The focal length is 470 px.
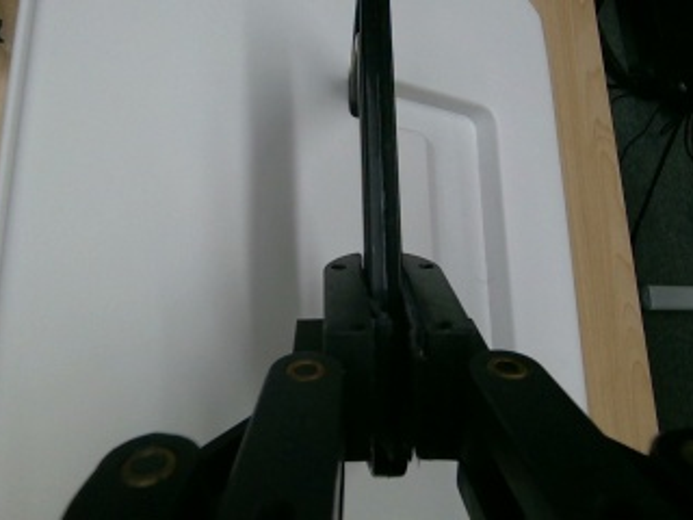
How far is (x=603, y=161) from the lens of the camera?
40.7 centimetres

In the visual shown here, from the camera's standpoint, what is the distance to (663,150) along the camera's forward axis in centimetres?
136.2

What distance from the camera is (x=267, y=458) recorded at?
5.5cm

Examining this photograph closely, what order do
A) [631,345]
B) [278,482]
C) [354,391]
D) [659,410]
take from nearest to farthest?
[278,482] < [354,391] < [631,345] < [659,410]

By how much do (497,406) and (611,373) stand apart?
14.87 inches

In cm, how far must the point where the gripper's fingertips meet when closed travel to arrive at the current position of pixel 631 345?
36.7

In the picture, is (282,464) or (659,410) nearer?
(282,464)

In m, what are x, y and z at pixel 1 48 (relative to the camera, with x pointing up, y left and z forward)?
(0.118, 0.192, 0.257)

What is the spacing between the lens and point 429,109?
1.047 feet

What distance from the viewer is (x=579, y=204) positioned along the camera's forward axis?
390mm

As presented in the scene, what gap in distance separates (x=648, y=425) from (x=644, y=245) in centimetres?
107.4

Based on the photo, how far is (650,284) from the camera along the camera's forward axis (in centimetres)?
127.1

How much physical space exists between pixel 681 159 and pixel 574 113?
126.8 centimetres

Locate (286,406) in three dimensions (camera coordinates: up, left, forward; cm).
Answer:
(-2.0, 0.8, 6.4)

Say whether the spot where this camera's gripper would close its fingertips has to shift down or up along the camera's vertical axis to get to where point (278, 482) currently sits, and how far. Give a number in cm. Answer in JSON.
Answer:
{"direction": "down", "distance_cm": 1.6}

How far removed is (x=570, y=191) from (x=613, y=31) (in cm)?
129.8

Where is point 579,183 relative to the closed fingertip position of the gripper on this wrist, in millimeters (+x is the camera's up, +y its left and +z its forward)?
(73, -187, 281)

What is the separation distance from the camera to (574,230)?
385 mm

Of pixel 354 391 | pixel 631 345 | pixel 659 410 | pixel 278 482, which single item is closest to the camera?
pixel 278 482

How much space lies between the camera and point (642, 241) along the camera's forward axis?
4.227 ft

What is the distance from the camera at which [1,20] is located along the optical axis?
0.255 meters

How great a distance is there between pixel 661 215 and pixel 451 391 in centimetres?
152.6

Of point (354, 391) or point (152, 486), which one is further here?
point (354, 391)

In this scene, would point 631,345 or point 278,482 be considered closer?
point 278,482

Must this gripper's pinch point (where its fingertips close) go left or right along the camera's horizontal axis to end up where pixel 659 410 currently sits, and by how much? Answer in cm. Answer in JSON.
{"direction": "right", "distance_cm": 80.1}

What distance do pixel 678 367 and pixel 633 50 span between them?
35.04 inches

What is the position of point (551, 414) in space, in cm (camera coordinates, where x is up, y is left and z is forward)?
(-2.0, -2.7, 6.2)
